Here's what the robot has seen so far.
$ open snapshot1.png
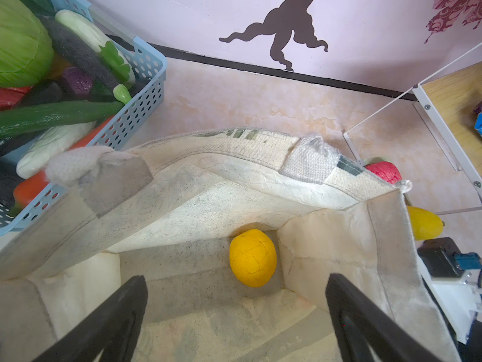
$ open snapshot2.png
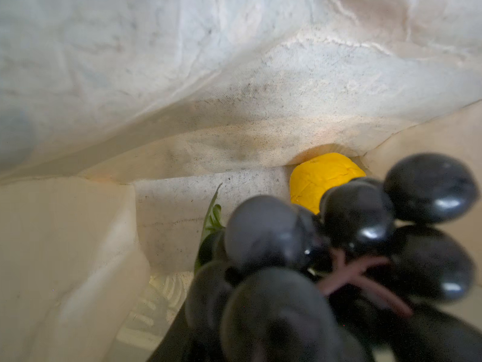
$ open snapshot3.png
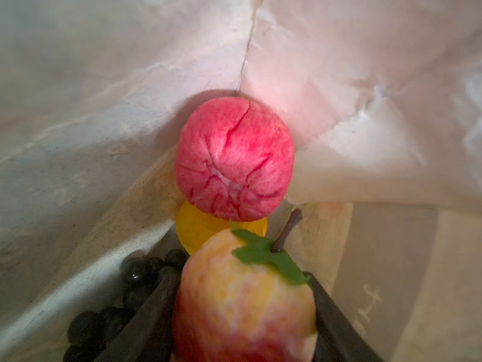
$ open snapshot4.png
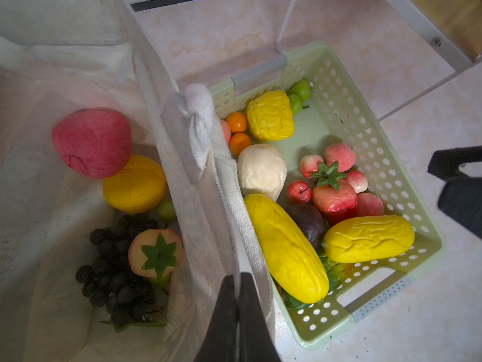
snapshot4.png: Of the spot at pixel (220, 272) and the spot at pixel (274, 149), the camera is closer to the spot at pixel (220, 272).
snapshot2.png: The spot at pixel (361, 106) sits 13.0 cm from the camera.
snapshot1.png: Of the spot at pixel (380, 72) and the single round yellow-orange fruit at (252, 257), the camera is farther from the spot at pixel (380, 72).
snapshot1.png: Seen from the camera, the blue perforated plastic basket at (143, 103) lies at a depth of 31.4 cm.
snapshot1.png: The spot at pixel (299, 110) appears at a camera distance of 46.0 cm.
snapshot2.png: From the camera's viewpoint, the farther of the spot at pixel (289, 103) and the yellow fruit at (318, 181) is the yellow fruit at (318, 181).
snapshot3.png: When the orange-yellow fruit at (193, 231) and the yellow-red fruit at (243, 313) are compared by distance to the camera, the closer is the yellow-red fruit.
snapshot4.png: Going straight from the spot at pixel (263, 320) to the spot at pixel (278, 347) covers 28.7 cm.
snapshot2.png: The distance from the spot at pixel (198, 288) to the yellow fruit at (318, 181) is 14.0 cm.
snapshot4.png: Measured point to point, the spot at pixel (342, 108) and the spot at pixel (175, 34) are 30.3 cm apart.
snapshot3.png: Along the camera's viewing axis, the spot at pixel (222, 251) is 7.8 cm out.
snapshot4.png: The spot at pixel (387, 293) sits 23.1 cm from the camera.
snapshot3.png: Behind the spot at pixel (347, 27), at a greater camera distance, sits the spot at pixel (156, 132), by 4.5 cm.
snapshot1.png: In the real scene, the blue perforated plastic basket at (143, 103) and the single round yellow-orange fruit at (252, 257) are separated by 27.6 cm, point to point.
